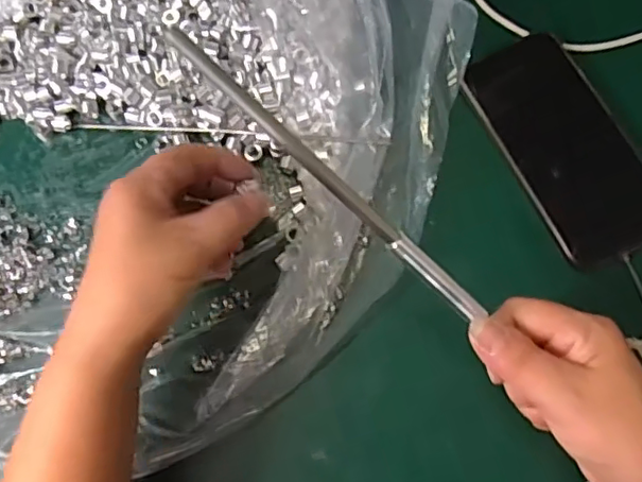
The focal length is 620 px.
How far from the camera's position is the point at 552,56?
16.99 inches

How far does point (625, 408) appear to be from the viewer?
29.6cm

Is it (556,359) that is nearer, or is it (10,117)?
(556,359)

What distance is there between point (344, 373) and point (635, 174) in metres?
0.230

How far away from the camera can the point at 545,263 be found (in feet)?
1.286

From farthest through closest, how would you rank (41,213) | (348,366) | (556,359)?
1. (41,213)
2. (348,366)
3. (556,359)

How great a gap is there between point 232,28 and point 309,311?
0.675 ft

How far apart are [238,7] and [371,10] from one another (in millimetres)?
94

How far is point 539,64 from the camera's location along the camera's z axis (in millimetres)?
435

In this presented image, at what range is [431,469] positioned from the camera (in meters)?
0.371

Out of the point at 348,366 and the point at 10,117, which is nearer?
the point at 348,366

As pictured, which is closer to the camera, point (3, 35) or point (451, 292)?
point (451, 292)

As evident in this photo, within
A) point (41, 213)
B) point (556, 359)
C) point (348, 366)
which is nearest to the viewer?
point (556, 359)

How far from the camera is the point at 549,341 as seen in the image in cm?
32.5

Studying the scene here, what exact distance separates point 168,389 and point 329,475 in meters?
0.111

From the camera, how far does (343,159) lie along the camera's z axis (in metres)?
0.407

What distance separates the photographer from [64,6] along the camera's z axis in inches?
17.20

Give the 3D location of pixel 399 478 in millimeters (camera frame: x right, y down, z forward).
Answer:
(46, 139, 372)

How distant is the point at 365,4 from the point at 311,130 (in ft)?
0.305

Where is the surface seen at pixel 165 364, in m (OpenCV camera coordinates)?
(-0.097, 0.077, 0.392)

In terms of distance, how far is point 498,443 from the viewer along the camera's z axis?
1.189 ft

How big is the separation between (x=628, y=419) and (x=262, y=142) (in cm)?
26.5

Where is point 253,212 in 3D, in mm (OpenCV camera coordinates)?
(-38, -16, 350)
